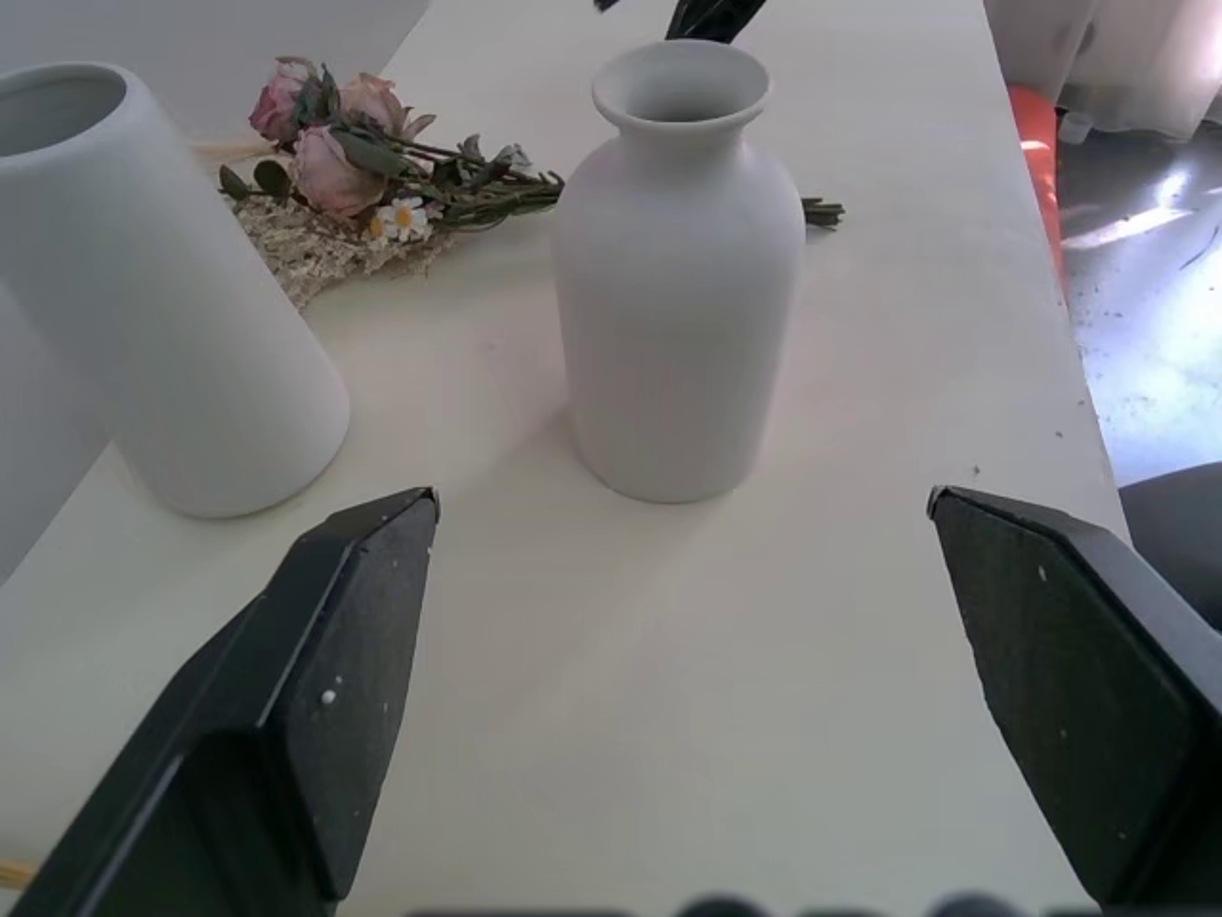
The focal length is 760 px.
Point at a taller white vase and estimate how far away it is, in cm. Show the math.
Location: (153, 287)
Endpoints: (55, 349), (239, 223)
Span in pixels = sqrt((239 - 55)^2 + (349 - 223)^2) = 223 px
Physical span ≈ 6.4 cm
Distance = focal length * physical span / span in pixels = 760 * 6.4 / 223 = 21.8 cm
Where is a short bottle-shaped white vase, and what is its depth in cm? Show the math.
Location: (678, 287)
Endpoints: (552, 252), (800, 252)
Span in pixels = 800 - 552 = 248 px
Physical span ≈ 6.9 cm
Distance = focal length * physical span / span in pixels = 760 * 6.9 / 248 = 21.1 cm
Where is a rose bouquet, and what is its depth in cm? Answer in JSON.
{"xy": [373, 172], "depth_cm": 32.1}
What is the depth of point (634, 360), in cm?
21.8
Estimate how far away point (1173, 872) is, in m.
0.06
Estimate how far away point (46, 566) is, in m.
0.27
